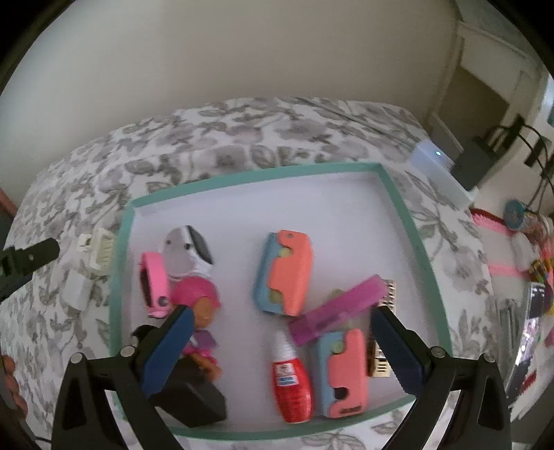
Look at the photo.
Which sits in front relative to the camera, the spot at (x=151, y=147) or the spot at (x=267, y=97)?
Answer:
The spot at (x=151, y=147)
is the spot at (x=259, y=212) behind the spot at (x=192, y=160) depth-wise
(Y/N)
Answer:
N
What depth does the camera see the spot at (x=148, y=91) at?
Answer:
317 mm
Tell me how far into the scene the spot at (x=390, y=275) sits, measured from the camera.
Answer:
184 mm
